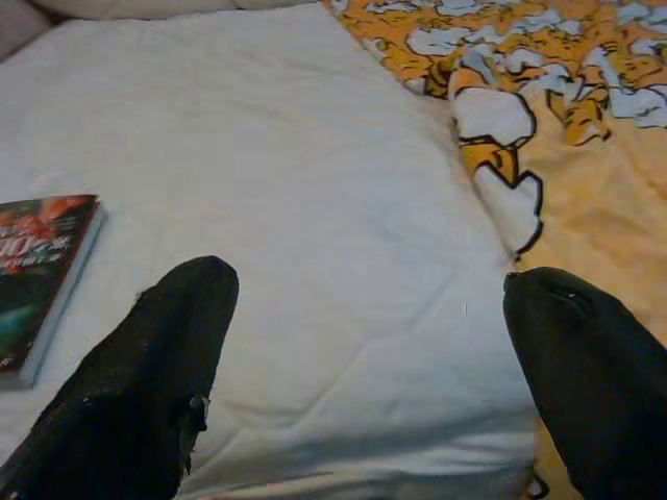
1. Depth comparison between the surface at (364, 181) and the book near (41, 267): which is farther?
surface at (364, 181)
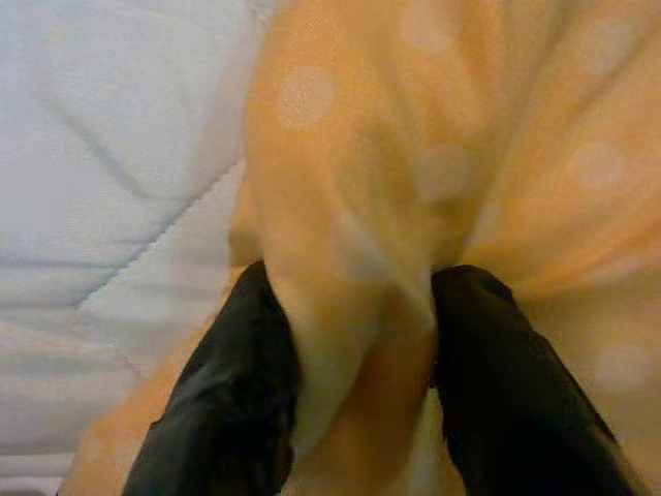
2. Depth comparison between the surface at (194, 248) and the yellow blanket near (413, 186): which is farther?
surface at (194, 248)
